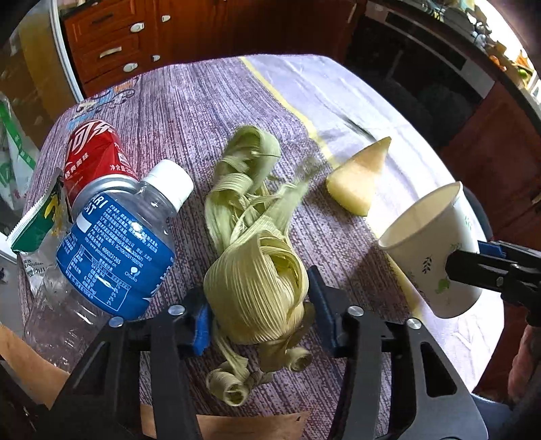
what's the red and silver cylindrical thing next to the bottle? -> It's a drink can.
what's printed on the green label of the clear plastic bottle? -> The label on the clear bottle is blue, not green, and it has white printing on it.
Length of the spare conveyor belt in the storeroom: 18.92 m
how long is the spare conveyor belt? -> 18.92 m
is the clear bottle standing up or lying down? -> It's lying on its side.
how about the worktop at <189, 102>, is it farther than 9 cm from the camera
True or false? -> true
